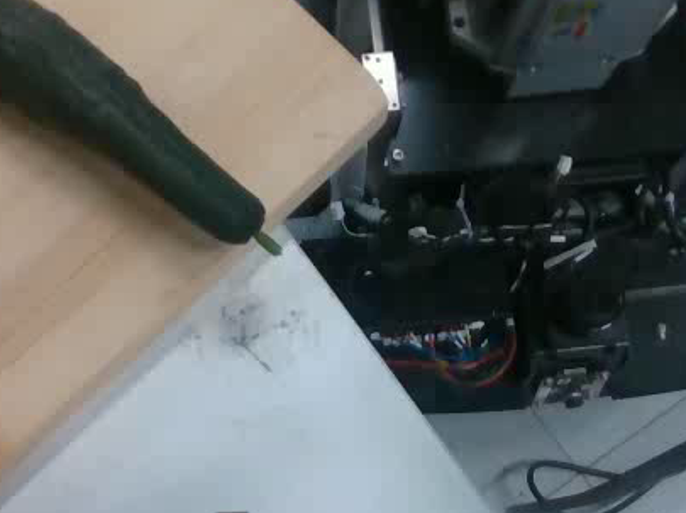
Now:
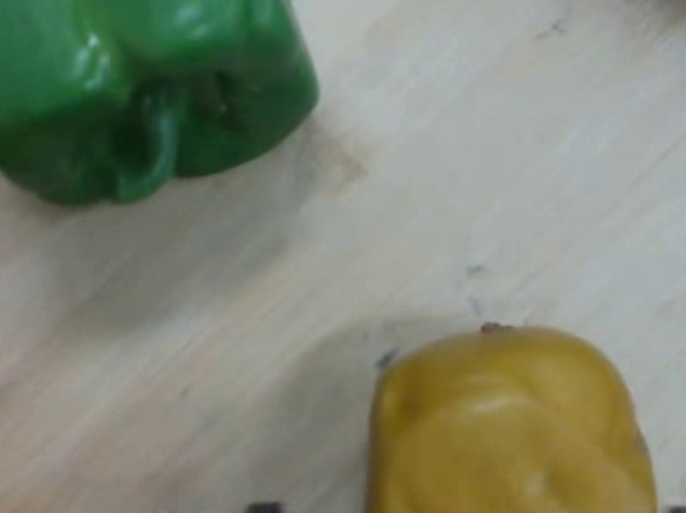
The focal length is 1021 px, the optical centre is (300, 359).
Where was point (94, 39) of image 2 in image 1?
out of view
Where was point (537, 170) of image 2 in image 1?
out of view
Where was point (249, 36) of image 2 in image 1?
out of view
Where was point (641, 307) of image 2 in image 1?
out of view
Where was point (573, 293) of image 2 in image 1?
out of view
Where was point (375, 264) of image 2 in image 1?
out of view
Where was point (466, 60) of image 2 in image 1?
out of view
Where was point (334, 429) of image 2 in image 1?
out of view
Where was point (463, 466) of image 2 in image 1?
out of view
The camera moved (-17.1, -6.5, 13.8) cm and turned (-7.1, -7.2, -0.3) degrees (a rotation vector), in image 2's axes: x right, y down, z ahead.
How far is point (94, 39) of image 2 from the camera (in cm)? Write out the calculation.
Match in image 1: out of view, so can't triangulate
Depth by eye ≈ 17.7 cm
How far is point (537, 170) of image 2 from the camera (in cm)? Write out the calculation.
Match in image 1: out of view, so can't triangulate
Depth by eye ≈ 22.7 cm
